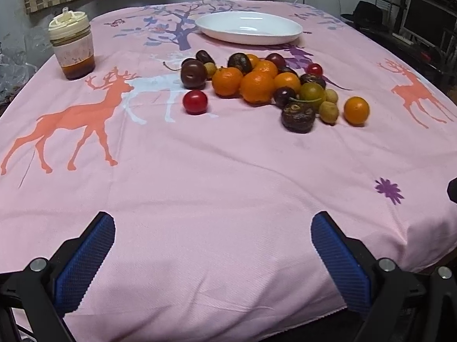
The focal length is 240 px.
* **the jar located at column 69, row 29–the white oval plate located at column 242, row 27 distance:** 421 millimetres
* **more distant: the jar or the white oval plate:** the white oval plate
* **the red cherry tomato located at column 195, row 101 z-depth:** 286 millimetres
* **the red cherry tomato located at column 195, row 101 width estimate:** 30 millimetres
